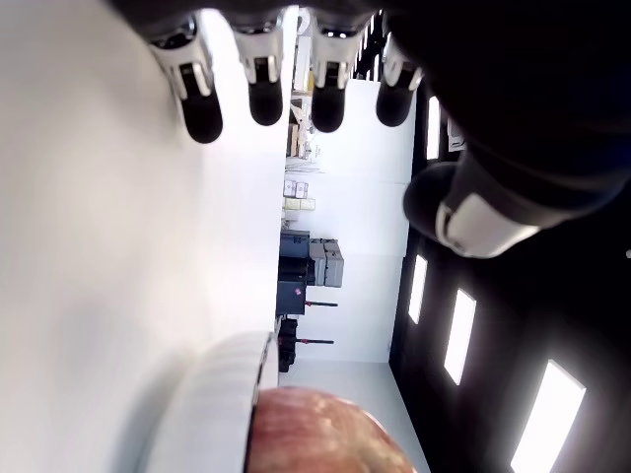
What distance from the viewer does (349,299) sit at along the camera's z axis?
4.924 metres

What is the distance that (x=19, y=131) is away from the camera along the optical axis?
2.41 inches

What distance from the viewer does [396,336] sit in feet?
17.131

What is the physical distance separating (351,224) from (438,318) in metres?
1.594

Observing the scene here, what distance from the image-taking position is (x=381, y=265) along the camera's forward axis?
486.4 cm

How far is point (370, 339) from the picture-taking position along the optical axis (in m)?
5.151

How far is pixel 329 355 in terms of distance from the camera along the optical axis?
515.4 centimetres

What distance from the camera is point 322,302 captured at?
192.40 inches

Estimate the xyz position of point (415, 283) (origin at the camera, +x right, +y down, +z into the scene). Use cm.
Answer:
(125.5, 55.1, 495.8)

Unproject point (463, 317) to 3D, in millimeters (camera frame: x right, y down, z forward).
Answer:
(1557, 821, 4006)

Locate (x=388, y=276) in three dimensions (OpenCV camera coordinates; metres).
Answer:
(0.910, 0.457, 4.924)

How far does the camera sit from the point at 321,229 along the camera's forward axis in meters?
4.686

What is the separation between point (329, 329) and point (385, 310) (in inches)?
28.51

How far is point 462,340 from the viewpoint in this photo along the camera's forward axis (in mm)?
4000
